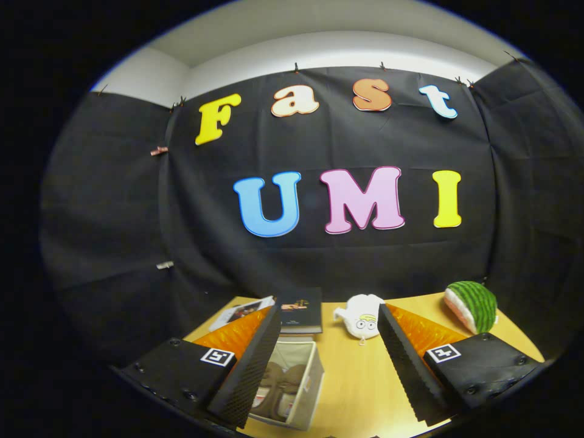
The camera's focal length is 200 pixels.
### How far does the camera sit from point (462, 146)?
66.7 cm.

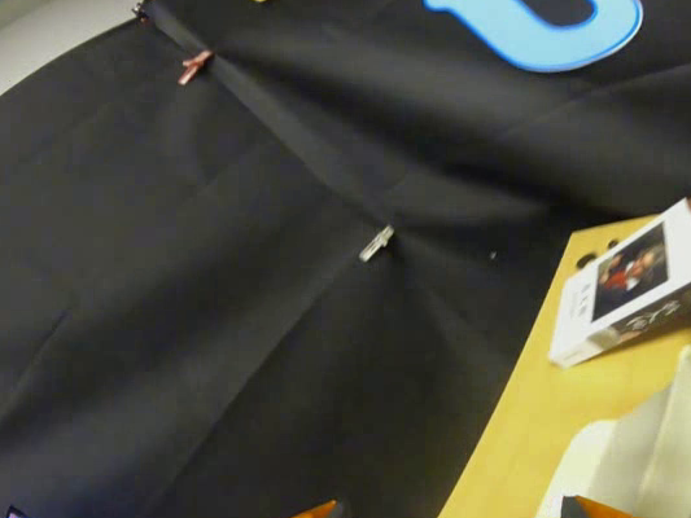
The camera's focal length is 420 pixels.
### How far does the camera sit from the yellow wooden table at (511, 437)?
55.0 cm.

